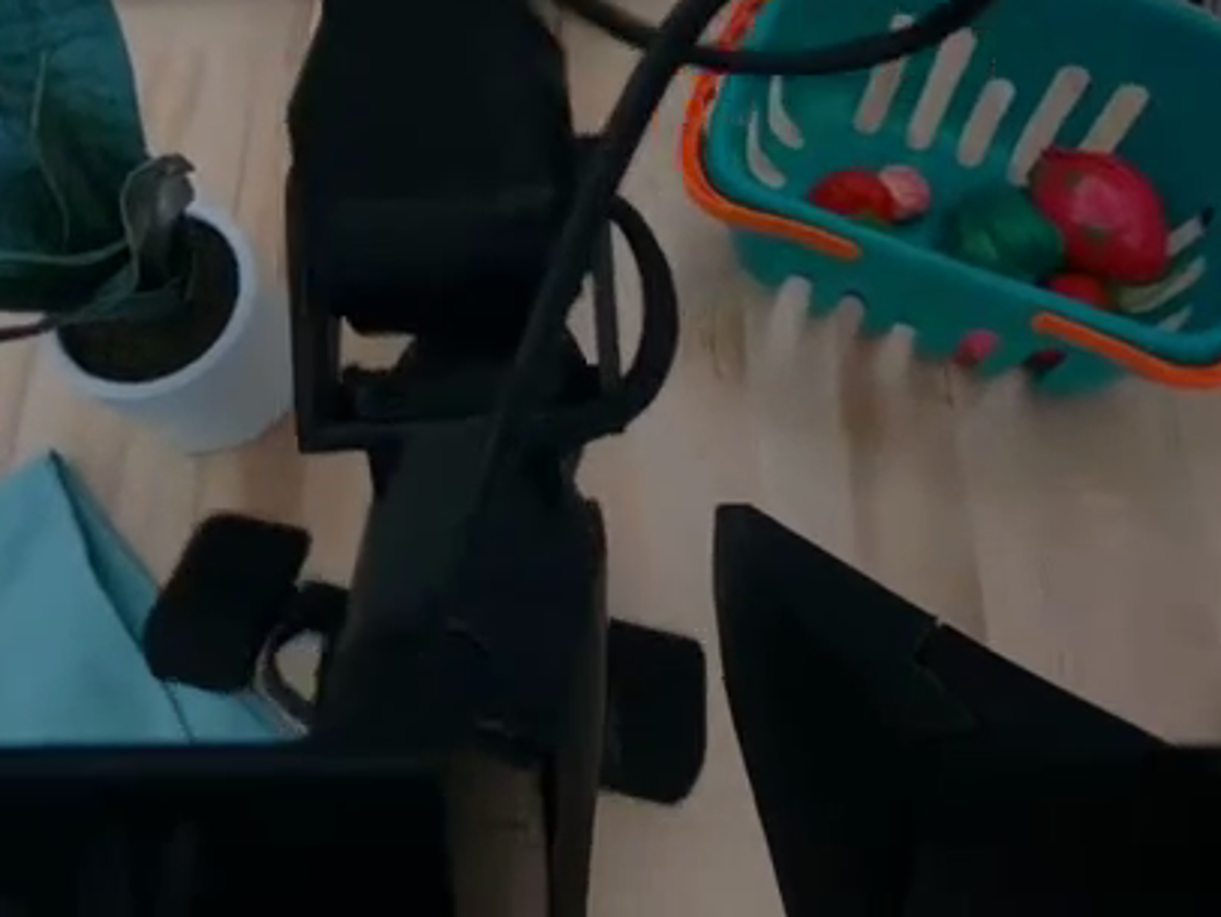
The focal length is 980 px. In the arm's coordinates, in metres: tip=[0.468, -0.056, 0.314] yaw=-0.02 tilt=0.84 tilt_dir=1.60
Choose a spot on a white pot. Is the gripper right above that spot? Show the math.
White pot: at (218, 401)
Spot straight below the gripper: (643, 783)
Error right in the picture ≈ -0.177 m
Error up in the picture ≈ 0.155 m
Picture right, in the arm's axes = (cos(yaw), sin(yaw)) = (cos(-0.02), sin(-0.02)) = (1.000, -0.020)
Picture up, in the arm's axes = (-sin(yaw), cos(yaw)) = (0.020, 1.000)
Move = error right * picture right + error up * picture up = -0.177 * (1.000, -0.020) + 0.155 * (0.020, 1.000) = (-0.174, 0.159) m
Target = tip + move = (0.468, -0.056) + (-0.174, 0.159) = (0.294, 0.103) m
Length of the move = sqrt((-0.174)^2 + 0.159^2) = 0.236 m
Lined up (within 0.02 m)? 0.236 >= 0.02, so no
